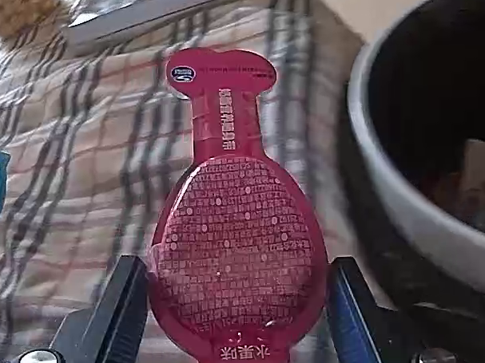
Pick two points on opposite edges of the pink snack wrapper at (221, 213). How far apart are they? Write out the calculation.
Physical span ~ 4.0 cm
Edges: (163, 209), (317, 222)
Span in pixels = sqrt((317 - 163)**2 + (222 - 209)**2) = 155 px
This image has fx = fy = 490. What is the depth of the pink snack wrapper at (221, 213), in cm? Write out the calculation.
Depth = focal length * physical span / span in pixels = 490 * 4.0 / 155 = 12.6 cm
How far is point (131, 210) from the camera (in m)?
0.25
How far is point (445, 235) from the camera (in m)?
0.15
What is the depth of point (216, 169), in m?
0.13
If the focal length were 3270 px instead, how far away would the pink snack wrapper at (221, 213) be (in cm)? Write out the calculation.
Depth = focal length * physical span / span in pixels = 3270 * 4.0 / 155 = 84.4 cm
